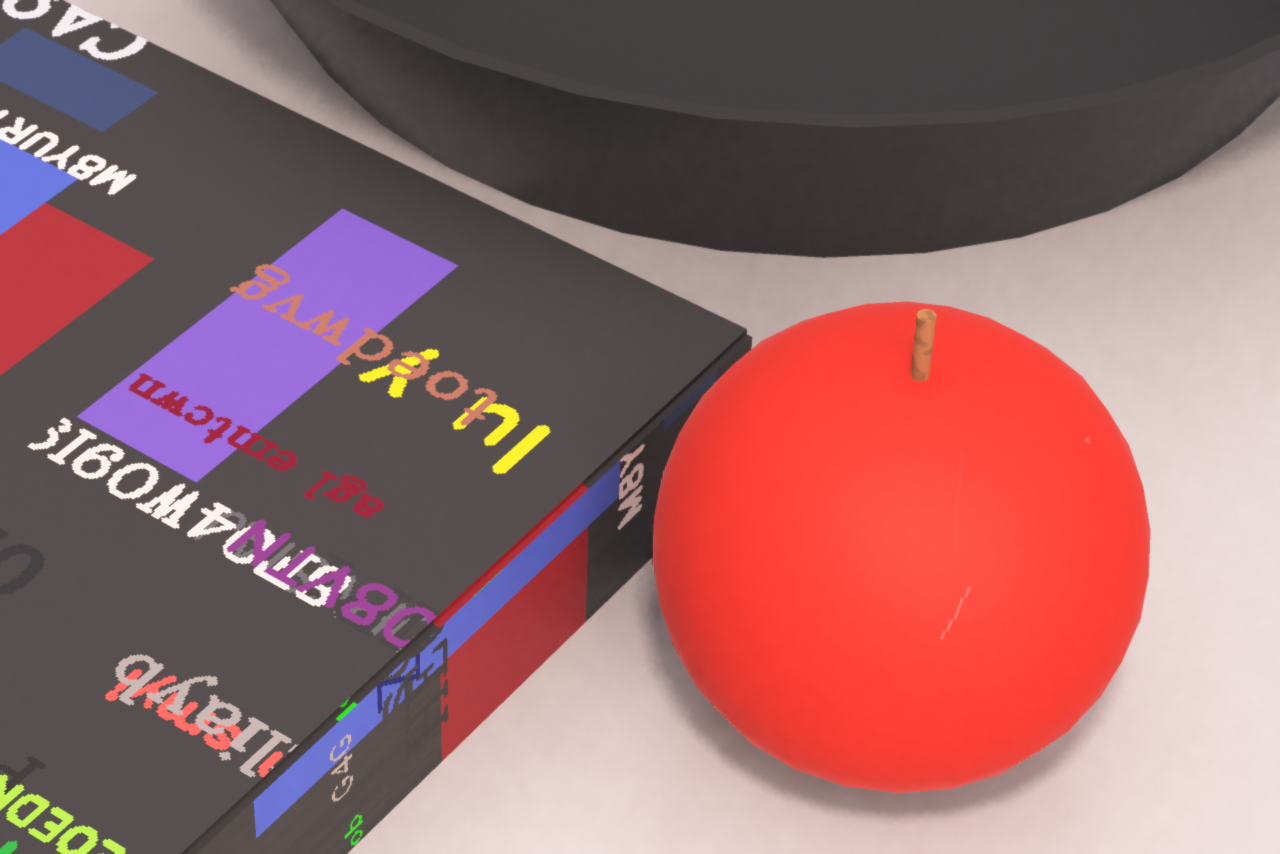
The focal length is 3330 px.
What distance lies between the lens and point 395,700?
44.1 cm

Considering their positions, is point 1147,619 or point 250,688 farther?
point 1147,619

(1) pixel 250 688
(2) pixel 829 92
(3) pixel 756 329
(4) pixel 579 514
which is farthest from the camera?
(2) pixel 829 92

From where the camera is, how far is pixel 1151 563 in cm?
49.4

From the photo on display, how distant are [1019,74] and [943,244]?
0.156 ft

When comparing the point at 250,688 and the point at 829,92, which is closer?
the point at 250,688

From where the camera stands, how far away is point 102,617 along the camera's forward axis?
1.448 ft

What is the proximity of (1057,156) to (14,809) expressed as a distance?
19.7 centimetres

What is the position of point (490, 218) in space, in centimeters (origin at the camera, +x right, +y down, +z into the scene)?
(-2.3, -3.2, 50.5)

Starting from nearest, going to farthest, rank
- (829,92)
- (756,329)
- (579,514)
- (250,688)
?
(250,688) → (579,514) → (756,329) → (829,92)

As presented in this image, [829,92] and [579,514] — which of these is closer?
[579,514]

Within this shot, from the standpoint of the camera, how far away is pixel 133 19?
0.587 m

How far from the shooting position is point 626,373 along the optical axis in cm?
48.0

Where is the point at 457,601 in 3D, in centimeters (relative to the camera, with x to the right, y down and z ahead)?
(-2.4, 2.3, 44.7)

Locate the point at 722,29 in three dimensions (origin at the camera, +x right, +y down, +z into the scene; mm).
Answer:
(14, -70, 584)

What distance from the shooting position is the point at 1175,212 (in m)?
0.556

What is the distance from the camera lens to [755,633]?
0.427m

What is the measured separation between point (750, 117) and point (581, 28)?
0.092 m

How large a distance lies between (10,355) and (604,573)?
91mm

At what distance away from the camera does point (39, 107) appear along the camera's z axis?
52.3 centimetres

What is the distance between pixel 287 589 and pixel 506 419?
0.045 m

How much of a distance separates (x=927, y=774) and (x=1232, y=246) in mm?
149

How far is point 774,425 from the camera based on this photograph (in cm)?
42.9
